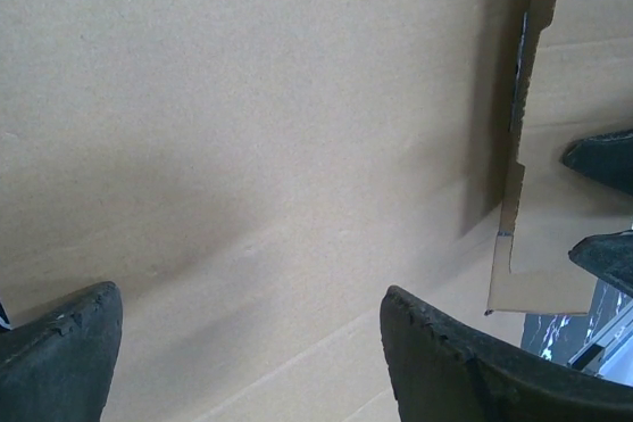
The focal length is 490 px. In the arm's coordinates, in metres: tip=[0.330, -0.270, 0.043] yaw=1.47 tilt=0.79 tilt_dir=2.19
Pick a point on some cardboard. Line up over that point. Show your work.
Cardboard: pixel (209, 125)
Spot straight below the gripper: (205, 263)
Offset right in the image ≈ 0.003 m
Offset up in the image ≈ 0.047 m
Image right, in the arm's axes = (cos(yaw), sin(yaw)) = (cos(1.47), sin(1.47)) = (0.101, 0.995)
Image up, in the arm's axes = (-sin(yaw), cos(yaw)) = (-0.995, 0.101)
Move = offset right · image right + offset up · image up = 0.003 · (0.101, 0.995) + 0.047 · (-0.995, 0.101) = (-0.046, 0.008) m
New position = tip + move = (0.330, -0.270) + (-0.046, 0.008) = (0.284, -0.262) m
Distance to move = √((-0.046)² + 0.008²) = 0.047 m
Lined up already (within 0.02 m)? 0.047 ≥ 0.02, so no
